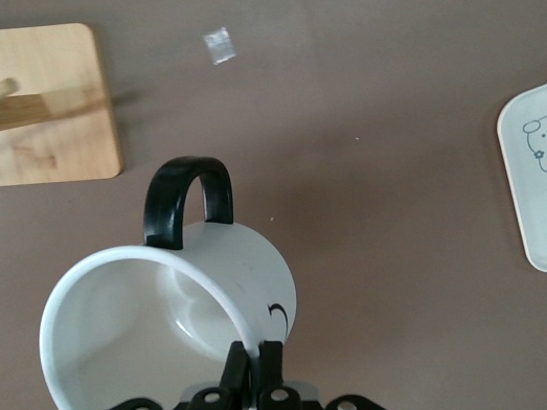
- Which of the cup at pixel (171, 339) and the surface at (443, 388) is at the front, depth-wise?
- The cup at pixel (171, 339) sits closer.
